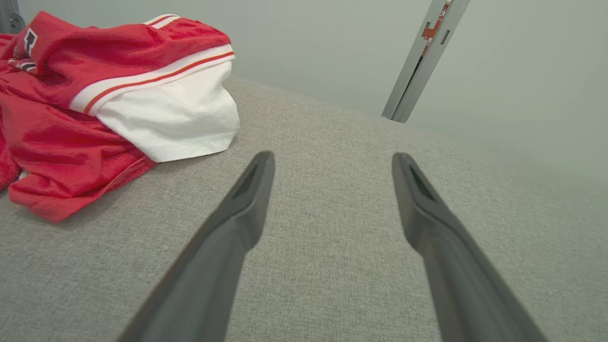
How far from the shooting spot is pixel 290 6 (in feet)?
2.128

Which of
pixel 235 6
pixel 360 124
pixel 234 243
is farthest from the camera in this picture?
pixel 235 6

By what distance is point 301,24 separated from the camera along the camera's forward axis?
2.200 feet

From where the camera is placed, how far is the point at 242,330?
190 mm

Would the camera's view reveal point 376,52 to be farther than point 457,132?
No

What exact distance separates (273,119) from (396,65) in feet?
1.557

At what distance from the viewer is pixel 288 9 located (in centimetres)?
65.2

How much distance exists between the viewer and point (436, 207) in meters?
0.079

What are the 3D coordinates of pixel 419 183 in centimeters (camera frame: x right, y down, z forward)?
(3.6, 0.4, 8.9)

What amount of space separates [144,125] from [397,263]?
9.45 inches

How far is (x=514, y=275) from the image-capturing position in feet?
0.875

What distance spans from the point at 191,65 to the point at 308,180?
0.162 m

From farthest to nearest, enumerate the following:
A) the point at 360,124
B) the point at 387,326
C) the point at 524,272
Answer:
the point at 360,124 → the point at 524,272 → the point at 387,326

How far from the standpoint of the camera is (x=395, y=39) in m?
0.670

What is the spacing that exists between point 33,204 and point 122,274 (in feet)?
0.250

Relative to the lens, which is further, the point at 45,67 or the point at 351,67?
the point at 351,67

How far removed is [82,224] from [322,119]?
11.44 inches

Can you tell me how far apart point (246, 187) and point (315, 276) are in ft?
0.505

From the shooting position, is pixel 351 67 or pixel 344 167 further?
pixel 351 67

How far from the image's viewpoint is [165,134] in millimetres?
257

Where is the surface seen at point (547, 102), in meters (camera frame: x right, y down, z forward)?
(0.659, -0.184, 0.724)

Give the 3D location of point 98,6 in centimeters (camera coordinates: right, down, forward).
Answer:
(-50.5, -40.1, 69.3)

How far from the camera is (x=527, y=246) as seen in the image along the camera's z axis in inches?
11.88
